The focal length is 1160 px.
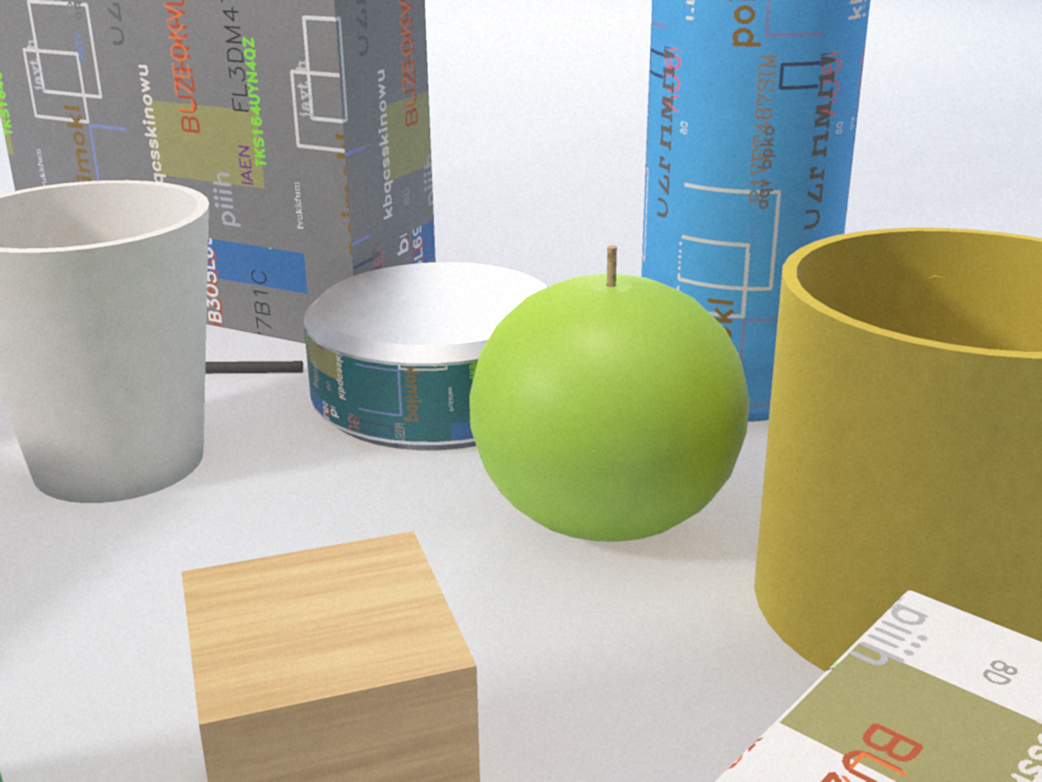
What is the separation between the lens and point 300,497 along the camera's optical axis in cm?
33.1

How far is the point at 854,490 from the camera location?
238 mm

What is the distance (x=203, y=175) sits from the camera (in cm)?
42.6

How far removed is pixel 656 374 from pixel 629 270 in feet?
0.80

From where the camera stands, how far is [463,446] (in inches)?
14.00

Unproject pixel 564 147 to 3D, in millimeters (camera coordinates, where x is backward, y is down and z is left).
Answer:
(-729, -153, -28)

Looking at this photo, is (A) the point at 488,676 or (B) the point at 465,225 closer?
(A) the point at 488,676

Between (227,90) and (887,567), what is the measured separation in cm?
28.3

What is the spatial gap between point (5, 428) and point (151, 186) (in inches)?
3.76

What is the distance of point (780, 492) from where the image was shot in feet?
0.85

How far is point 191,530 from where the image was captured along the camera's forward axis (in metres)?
0.32

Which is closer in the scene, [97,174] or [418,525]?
[418,525]

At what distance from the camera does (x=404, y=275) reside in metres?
0.40

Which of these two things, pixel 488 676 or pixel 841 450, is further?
pixel 488 676

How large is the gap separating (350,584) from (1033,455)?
131 mm

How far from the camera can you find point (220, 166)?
421mm

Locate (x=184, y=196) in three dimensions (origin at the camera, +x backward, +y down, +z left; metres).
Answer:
(-0.339, -0.057, 0.098)
